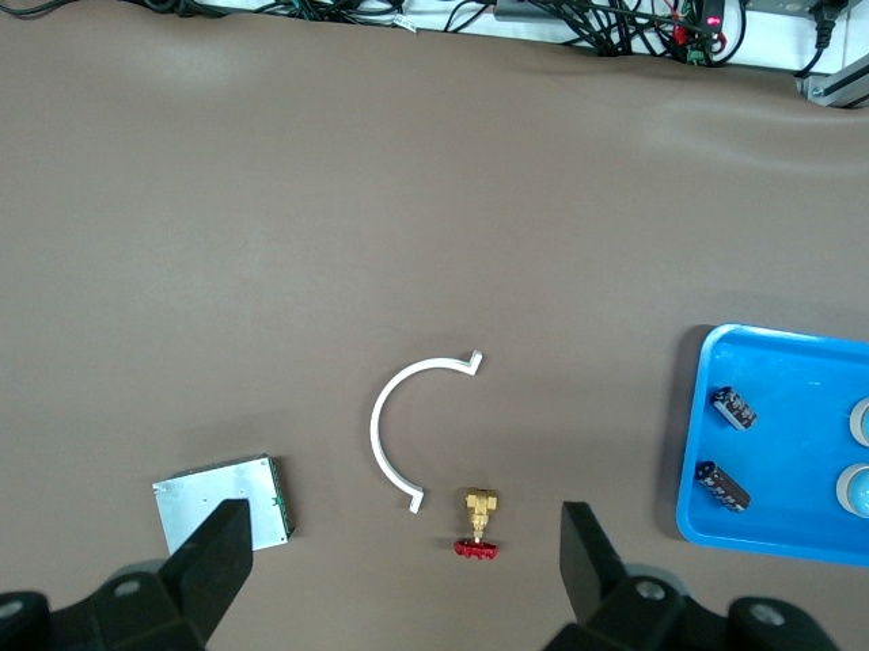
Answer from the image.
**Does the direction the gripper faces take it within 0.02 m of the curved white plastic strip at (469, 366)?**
No.

